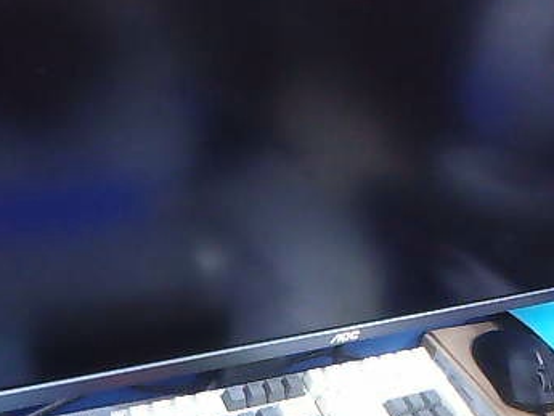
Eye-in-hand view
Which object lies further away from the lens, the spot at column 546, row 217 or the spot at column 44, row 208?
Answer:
The spot at column 546, row 217
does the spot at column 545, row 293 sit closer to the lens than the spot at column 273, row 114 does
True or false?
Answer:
False
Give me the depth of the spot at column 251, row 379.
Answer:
643 mm
